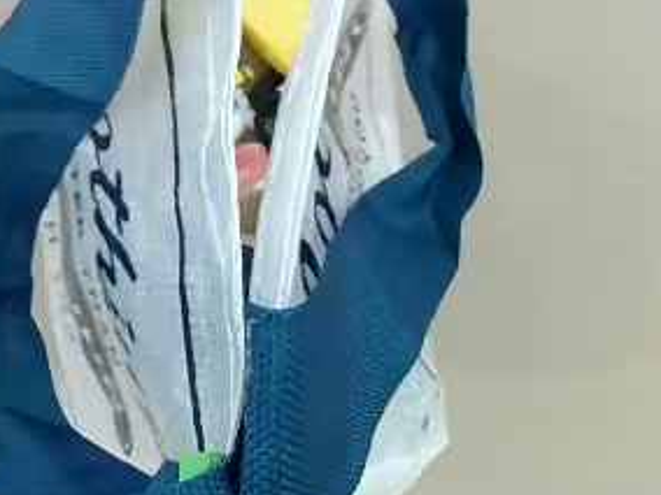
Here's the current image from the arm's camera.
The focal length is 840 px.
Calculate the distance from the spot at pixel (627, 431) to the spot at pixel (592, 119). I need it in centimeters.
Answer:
21.7
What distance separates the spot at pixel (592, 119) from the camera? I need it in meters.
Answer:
0.497
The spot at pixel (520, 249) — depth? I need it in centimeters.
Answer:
50.9
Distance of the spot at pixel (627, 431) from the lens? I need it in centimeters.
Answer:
55.3
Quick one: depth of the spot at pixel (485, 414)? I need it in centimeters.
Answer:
53.1
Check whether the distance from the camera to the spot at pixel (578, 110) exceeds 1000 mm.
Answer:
No.
